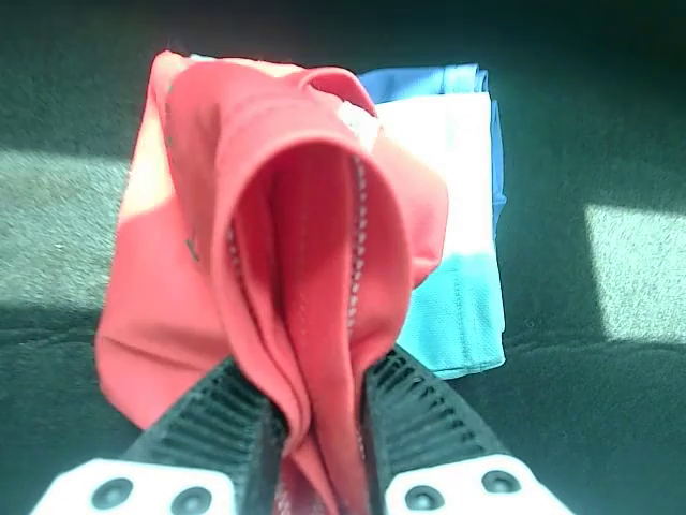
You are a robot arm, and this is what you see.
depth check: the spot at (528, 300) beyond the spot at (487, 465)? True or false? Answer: true
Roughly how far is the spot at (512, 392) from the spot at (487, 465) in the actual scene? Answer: 23.5 cm
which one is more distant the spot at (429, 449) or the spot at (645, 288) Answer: the spot at (645, 288)
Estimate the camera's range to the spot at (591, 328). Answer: 31.0 cm
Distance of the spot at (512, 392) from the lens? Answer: 29.3 cm
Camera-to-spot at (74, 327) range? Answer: 26.3 cm
